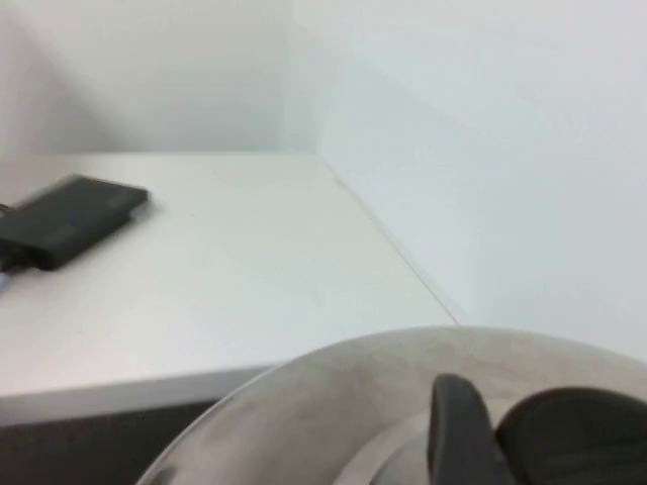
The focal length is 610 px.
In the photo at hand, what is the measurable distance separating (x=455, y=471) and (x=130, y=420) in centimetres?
44.0

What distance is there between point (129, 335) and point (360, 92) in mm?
450

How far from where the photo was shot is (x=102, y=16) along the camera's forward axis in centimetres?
101.7

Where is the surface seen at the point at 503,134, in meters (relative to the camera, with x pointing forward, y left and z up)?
(0.532, -0.157, 0.104)

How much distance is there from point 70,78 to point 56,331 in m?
0.624

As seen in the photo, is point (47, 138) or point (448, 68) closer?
point (448, 68)

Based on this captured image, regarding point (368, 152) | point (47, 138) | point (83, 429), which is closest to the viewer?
point (83, 429)

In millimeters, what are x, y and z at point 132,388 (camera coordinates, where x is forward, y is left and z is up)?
(523, 160, -113)

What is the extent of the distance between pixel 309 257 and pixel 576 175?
35.5cm

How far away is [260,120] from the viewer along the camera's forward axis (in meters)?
1.199

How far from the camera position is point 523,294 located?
0.528m

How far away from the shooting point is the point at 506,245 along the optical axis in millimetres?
544

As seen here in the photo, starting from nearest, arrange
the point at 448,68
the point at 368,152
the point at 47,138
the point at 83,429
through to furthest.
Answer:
the point at 83,429 < the point at 448,68 < the point at 368,152 < the point at 47,138

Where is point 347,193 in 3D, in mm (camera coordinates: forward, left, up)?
(932, -39, 95)

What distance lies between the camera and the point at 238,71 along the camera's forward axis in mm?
1130

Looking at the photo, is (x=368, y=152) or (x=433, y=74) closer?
(x=433, y=74)

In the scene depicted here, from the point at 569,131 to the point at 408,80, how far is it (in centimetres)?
26.9

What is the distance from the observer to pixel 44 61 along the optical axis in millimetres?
1019

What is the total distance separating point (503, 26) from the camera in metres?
0.516

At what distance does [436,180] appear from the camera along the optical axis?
0.652 meters

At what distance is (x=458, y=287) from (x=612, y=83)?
0.269 meters

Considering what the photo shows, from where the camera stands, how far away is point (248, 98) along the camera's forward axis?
3.827ft

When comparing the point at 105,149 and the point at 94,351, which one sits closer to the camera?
the point at 94,351
